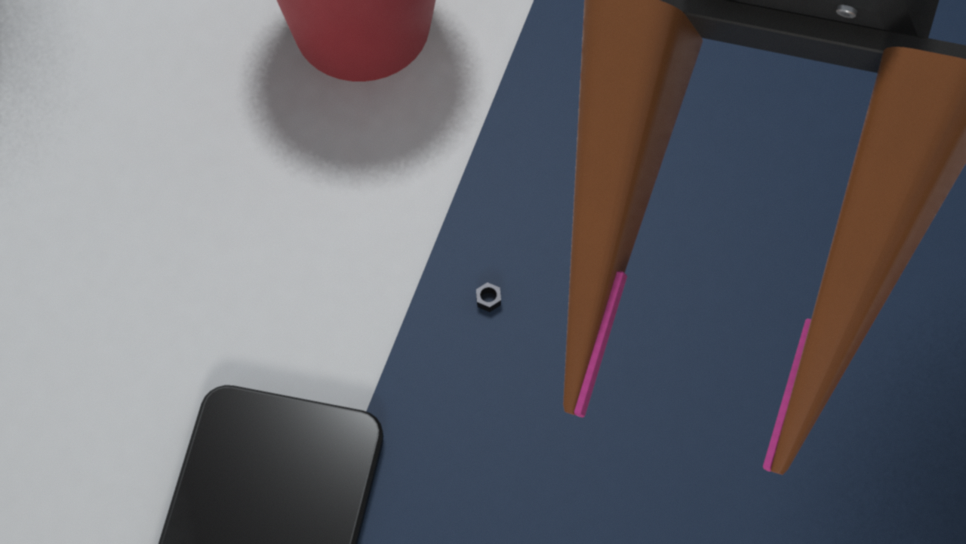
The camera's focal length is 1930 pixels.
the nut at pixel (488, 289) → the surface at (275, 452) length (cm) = 11
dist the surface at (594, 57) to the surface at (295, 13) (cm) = 32
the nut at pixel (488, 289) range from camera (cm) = 78
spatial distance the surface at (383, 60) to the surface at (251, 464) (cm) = 19
